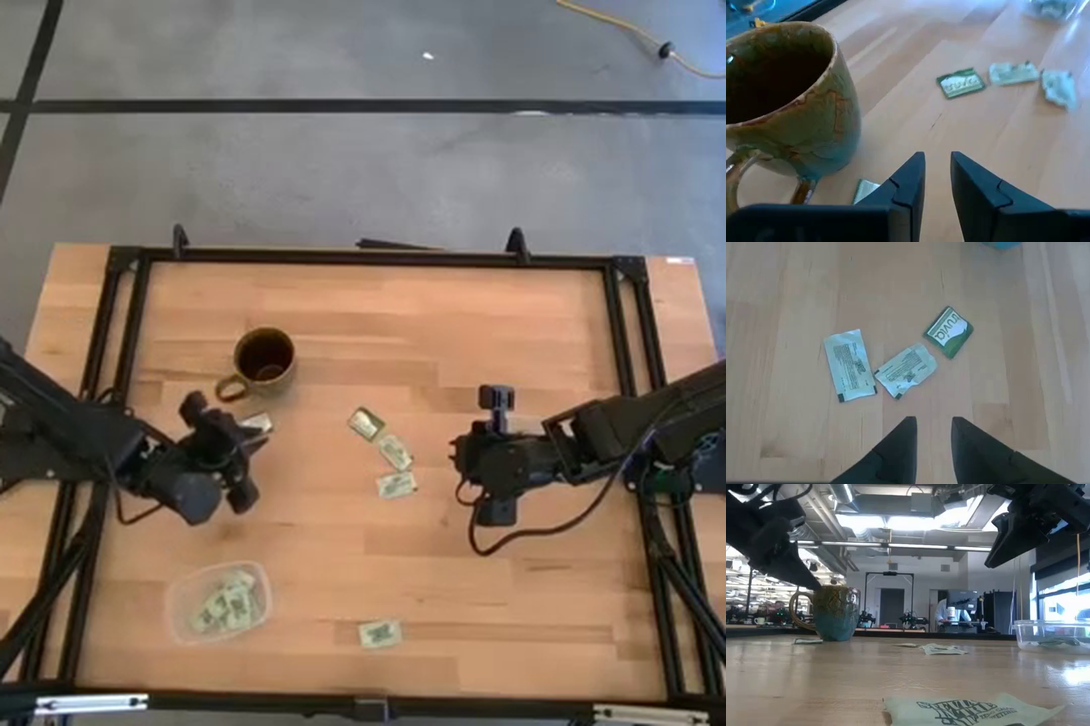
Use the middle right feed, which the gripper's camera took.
The real-world width of the green Truvia sachet at <949, 330> is close to 3.8cm.
The camera sees the green Truvia sachet at <949, 330> at a depth of 28.3cm.
